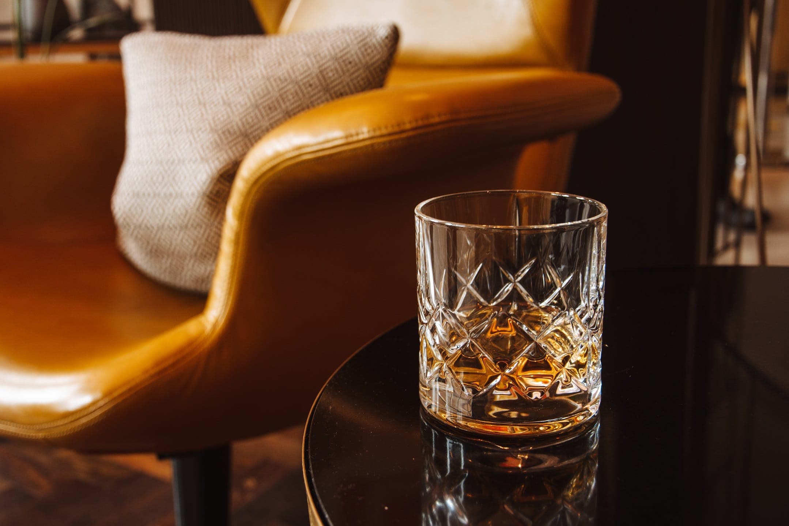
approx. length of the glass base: 7.3 centimeters.
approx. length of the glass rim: 8.4 centimeters.
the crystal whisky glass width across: 7.9 centimeters.
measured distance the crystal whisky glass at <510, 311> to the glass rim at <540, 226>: 4.2 centimeters.
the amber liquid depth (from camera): 47.9 centimeters.
